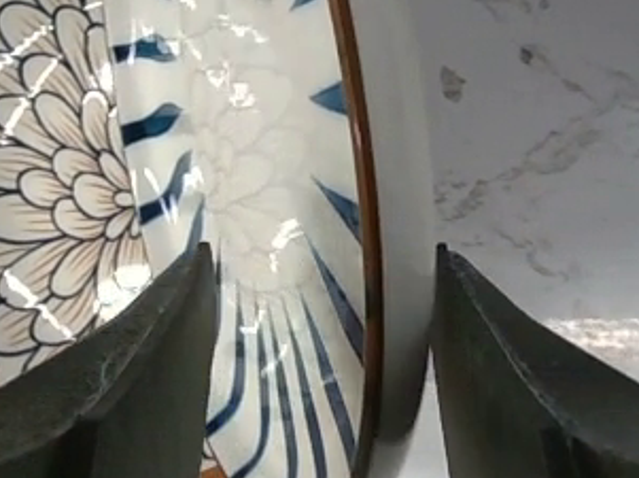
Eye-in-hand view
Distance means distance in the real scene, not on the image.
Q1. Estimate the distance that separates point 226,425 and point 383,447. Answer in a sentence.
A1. distance from point 226,425 to point 383,447 is roughly 10.6 cm

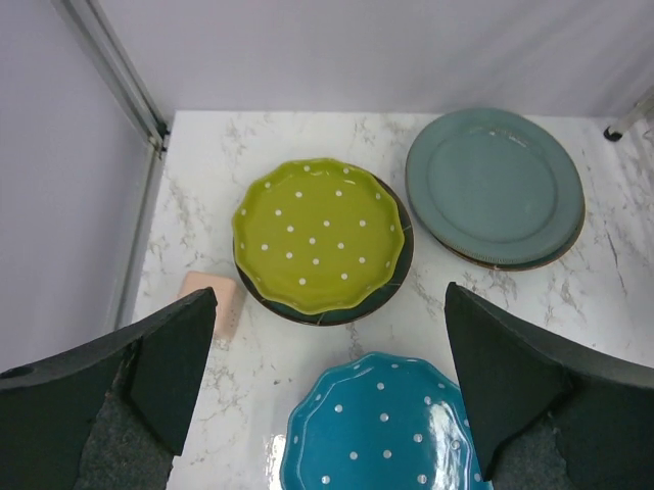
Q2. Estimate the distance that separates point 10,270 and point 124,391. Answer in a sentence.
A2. distance from point 10,270 to point 124,391 is roughly 35.8 cm

